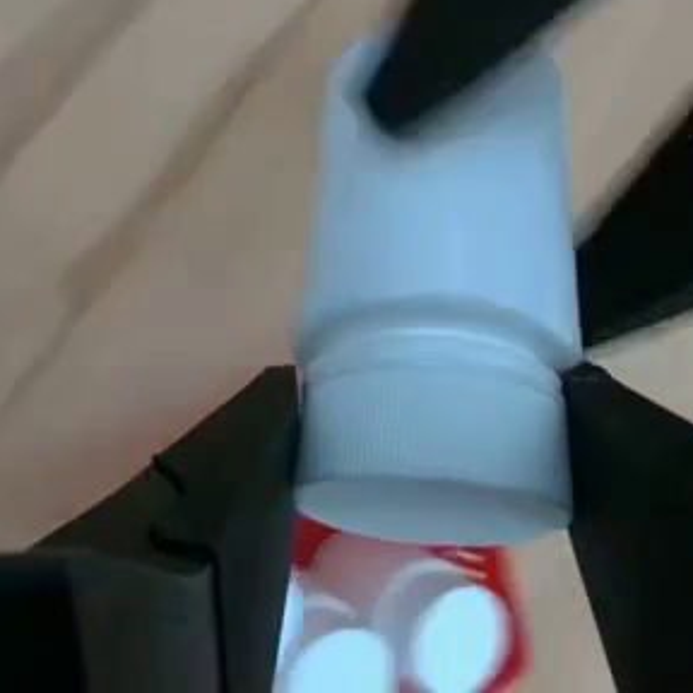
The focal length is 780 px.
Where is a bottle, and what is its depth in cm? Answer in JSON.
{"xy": [434, 342], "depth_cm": 8.8}
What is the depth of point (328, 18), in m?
0.306
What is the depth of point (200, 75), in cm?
28.1
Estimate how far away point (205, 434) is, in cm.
8.2
